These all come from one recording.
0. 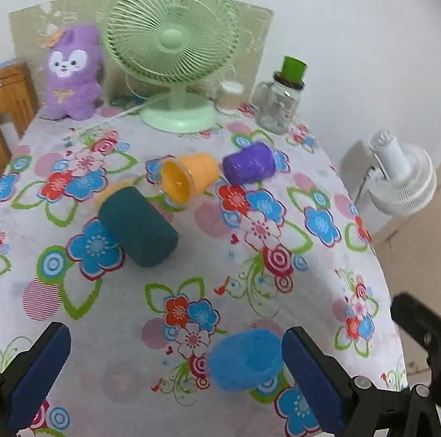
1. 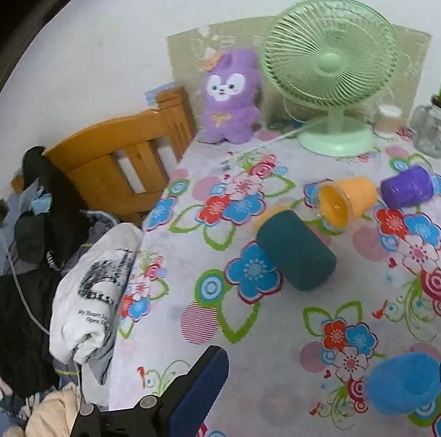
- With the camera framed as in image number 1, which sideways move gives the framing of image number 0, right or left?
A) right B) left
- A) right
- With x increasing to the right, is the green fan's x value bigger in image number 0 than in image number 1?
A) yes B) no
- B) no
